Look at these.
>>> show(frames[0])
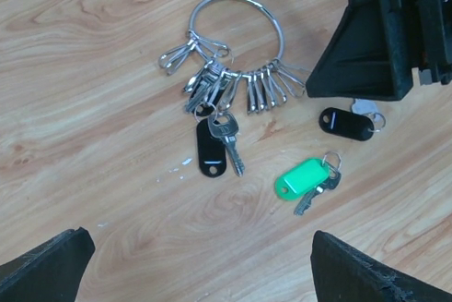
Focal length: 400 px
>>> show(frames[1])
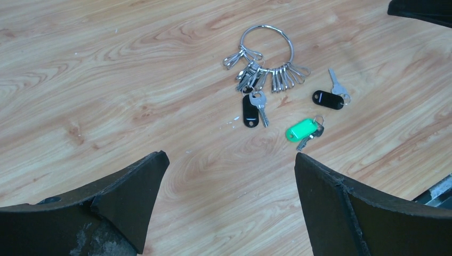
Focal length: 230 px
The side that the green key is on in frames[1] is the right.
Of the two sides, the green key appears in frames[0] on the right.
